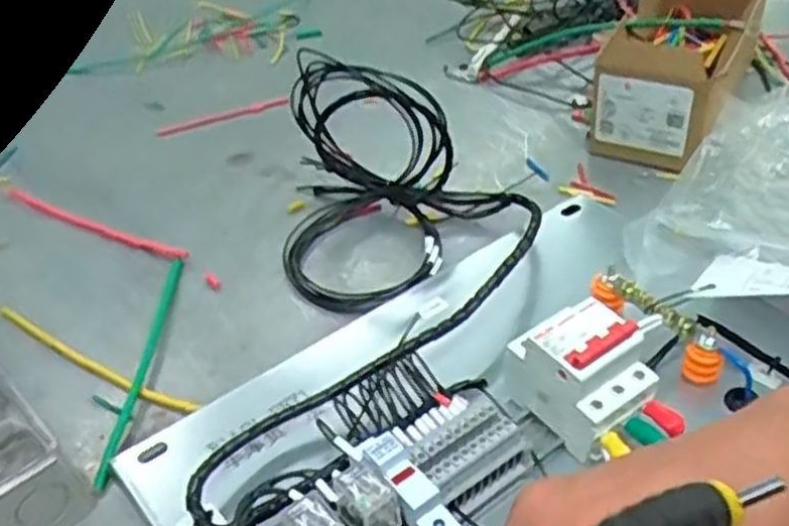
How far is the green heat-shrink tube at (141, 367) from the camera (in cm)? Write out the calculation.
Opposite edges: (182, 260), (97, 492)
Real span ≈ 17.8 cm
Apparent span = √((182 - 97)² + (492 - 260)²) = 247 px
Focal length ≈ 800 px
Distance = focal length · real span / apparent span = 800 · 17.8 / 247 = 57.7 cm
